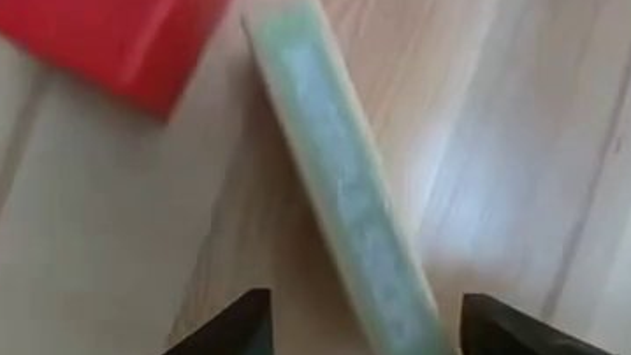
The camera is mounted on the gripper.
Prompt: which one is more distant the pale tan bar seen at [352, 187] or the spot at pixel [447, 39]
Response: the spot at pixel [447, 39]

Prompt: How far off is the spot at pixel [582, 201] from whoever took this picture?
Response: 12.6 cm

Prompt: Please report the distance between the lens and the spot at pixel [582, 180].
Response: 12.7 cm

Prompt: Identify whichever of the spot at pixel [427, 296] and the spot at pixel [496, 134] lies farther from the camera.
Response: the spot at pixel [496, 134]

